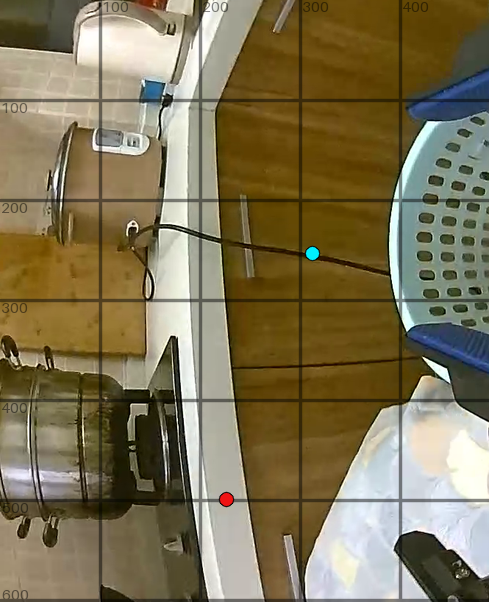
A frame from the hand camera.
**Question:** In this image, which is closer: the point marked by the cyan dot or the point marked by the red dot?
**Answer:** The point marked by the red dot sits closer.

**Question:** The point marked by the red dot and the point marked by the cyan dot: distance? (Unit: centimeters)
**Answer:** 39.4 cm

